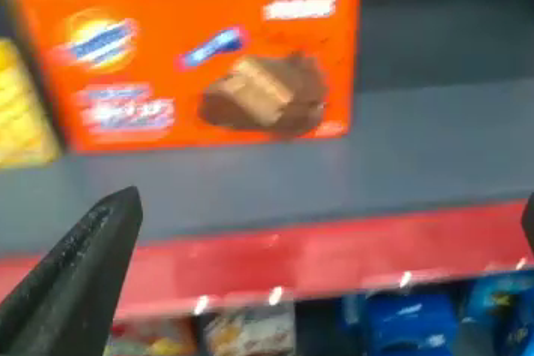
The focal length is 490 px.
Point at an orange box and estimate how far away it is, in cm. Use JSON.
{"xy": [197, 54], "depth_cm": 27.1}
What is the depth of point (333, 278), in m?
0.270
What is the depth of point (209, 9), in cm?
25.5
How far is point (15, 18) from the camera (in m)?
0.247
